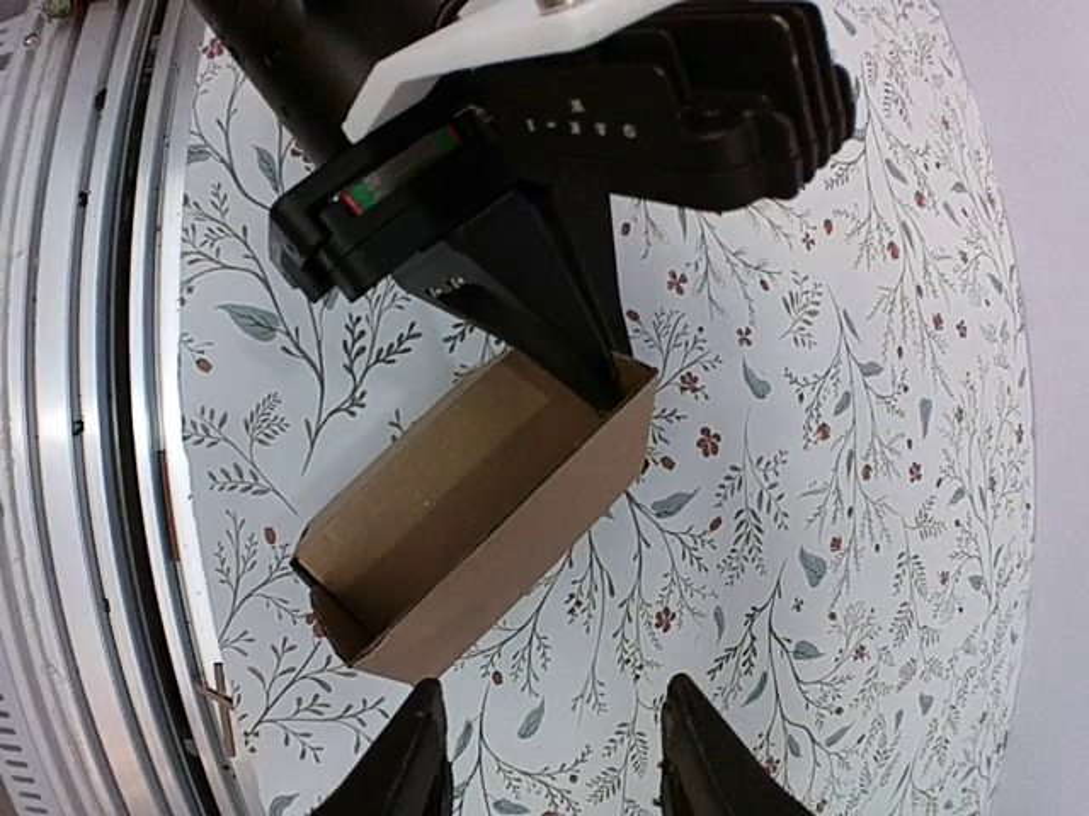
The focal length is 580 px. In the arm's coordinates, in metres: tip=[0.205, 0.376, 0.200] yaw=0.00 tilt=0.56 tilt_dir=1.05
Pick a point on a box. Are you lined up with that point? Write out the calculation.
Box: pixel (414, 561)
Where the gripper would land: (482, 603)
Offset right in the picture ≈ -0.018 m
Offset up in the picture ≈ 0.010 m
Picture right, in the arm's axes = (cos(yaw), sin(yaw)) = (cos(0.00), sin(0.00)) = (1.000, 0.000)
Picture up, in the arm's axes = (-sin(yaw), cos(yaw)) = (0.000, 1.000)
Move = offset right · picture right + offset up · picture up = -0.018 · (1.000, 0.000) + 0.010 · (0.000, 1.000) = (-0.018, 0.010) m
Target = tip + move = (0.205, 0.376) + (-0.018, 0.010) = (0.187, 0.386) m
Length of the move = √((-0.018)² + 0.010²) = 0.021 m
Lined up (within 0.02 m)? 0.021 ≥ 0.02, so no
